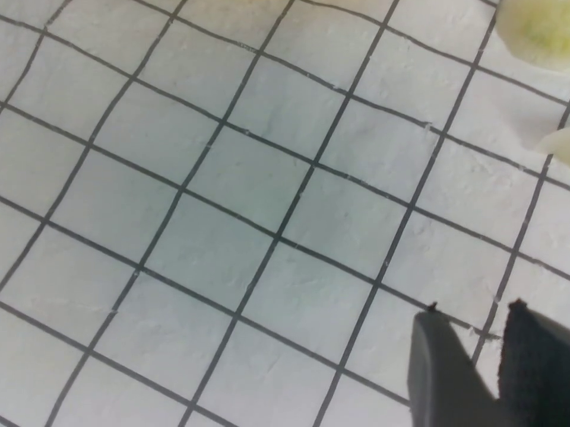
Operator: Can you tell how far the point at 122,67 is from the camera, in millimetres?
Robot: Its depth is about 264 mm.
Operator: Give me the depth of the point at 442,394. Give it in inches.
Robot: About 3.4 in from the camera.
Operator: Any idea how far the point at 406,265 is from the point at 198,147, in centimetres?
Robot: Somewhere around 11.0 cm.
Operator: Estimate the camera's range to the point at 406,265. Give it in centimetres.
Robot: The depth is 23.9 cm.
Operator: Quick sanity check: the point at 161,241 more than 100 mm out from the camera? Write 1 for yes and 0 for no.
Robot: 1
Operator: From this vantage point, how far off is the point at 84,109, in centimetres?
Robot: Maybe 25.6 cm.
